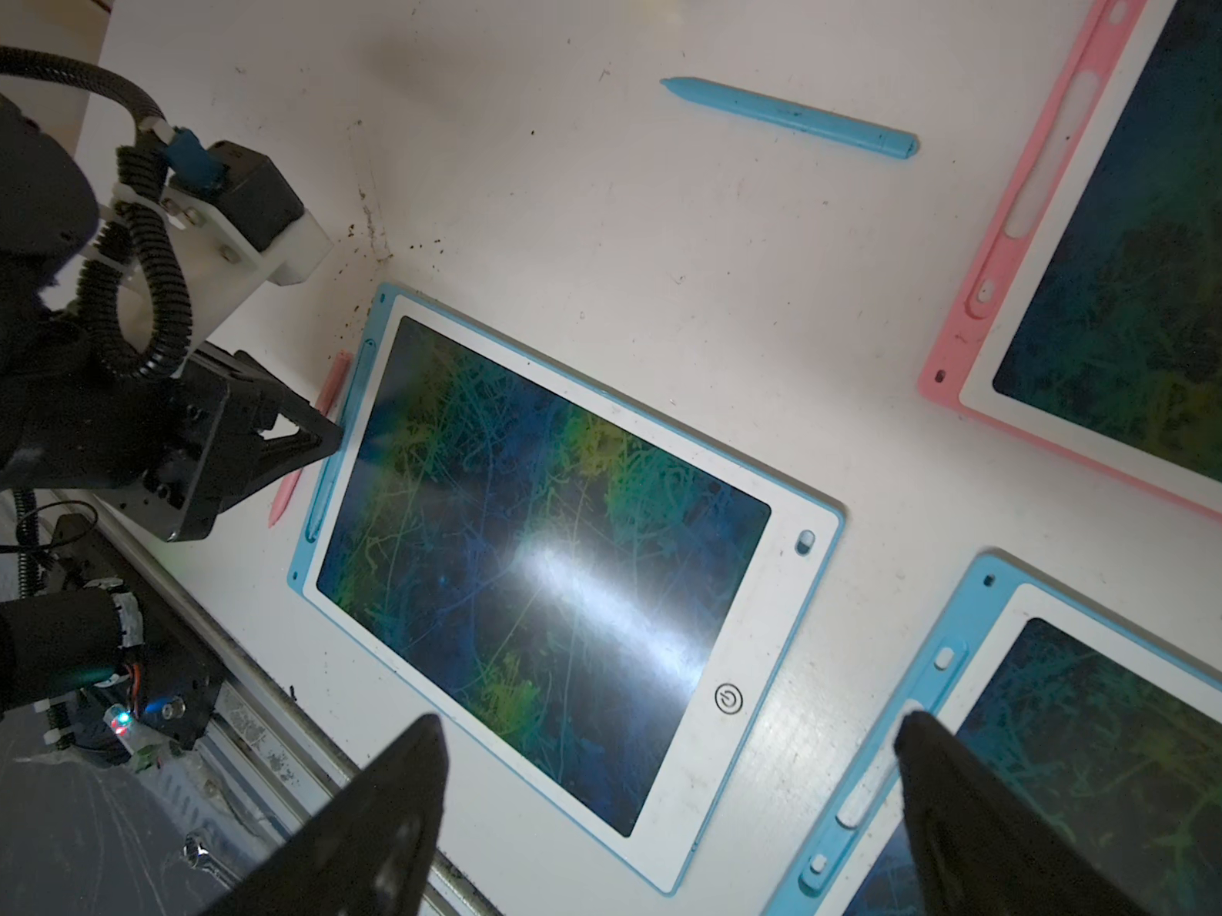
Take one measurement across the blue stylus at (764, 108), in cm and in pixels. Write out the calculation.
Physical size ≈ 12.1 cm
Endpoints: (661, 82), (917, 149)
Size in the image = √((917 - 661)² + (149 - 82)²) = 265 px
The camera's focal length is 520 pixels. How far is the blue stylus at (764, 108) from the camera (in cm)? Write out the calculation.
Depth = focal length · physical size / size in the image = 520 · 12.1 / 265 = 23.7 cm
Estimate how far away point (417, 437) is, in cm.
29.7
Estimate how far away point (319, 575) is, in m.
0.325
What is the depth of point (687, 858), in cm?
24.2
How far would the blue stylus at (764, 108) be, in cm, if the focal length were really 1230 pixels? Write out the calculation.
Depth = focal length · physical size / size in the image = 1230 · 12.1 / 265 = 56.2 cm
